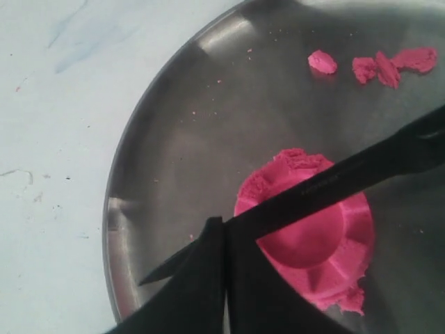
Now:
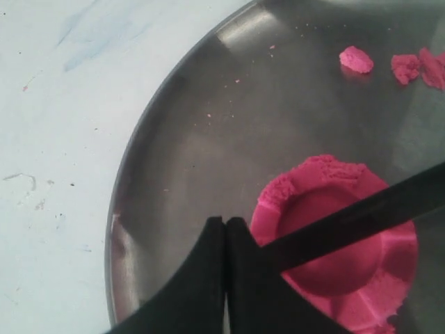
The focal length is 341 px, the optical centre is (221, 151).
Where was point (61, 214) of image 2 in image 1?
[58, 206]
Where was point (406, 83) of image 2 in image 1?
[364, 82]
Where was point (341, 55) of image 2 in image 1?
[309, 58]
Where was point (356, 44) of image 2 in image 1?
[322, 48]
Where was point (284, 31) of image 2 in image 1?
[259, 36]
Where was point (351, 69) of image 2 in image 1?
[318, 71]
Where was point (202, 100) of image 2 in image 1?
[188, 99]
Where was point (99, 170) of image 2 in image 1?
[93, 164]
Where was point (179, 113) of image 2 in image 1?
[166, 110]
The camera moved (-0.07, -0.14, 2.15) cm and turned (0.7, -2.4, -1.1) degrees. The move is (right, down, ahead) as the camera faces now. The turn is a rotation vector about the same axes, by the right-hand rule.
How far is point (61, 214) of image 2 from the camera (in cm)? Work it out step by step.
Match in image 1: (58, 206)
Lens distortion: small
Without the rotation = (58, 206) rotated by (-0.7, 2.4, 1.1) degrees = (74, 206)
Parallax in x = 74 − 61 = 13 px
Pixels from centre = 74 − 221 = -147 px
Depth = (focal length × move right − pixels from centre × move ahead) ÷ parallax = (341 × (-0.07) − (-147) × 2.15) ÷ 13 = (-23.87 − (-316.05)) ÷ 13 = 292.18 ÷ 13 = 22.5 cm
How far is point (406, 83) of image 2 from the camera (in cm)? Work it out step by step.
Match in image 1: (364, 82)
Lens distortion: small
Without the rotation = (364, 82) rotated by (-0.7, 2.4, 1.1) degrees = (382, 88)
Parallax in x = 382 − 406 = -24 px
Pixels from centre = 382 − 221 = 161 px
Depth = (focal length × move right − pixels from centre × move ahead) ÷ parallax = (341 × (-0.07) − 161 × 2.15) ÷ (-24) = (-23.87 − 346.15) ÷ (-24) = -370.02 ÷ (-24) = 15.4 cm
